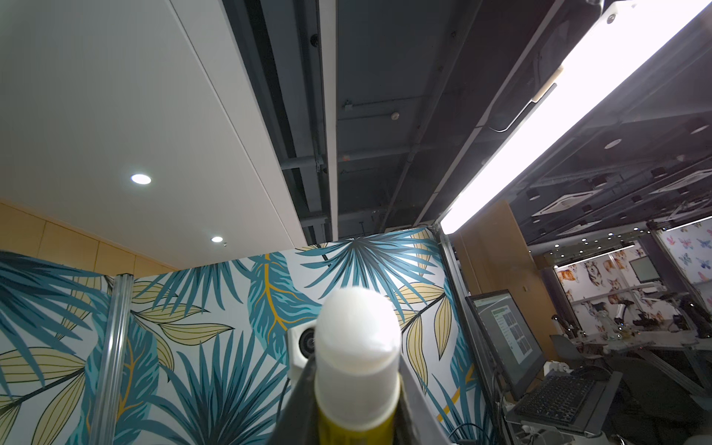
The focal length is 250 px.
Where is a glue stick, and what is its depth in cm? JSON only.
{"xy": [357, 337], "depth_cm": 6.0}
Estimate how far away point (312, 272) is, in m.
0.81
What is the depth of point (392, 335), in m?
0.06
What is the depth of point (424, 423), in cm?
6.3
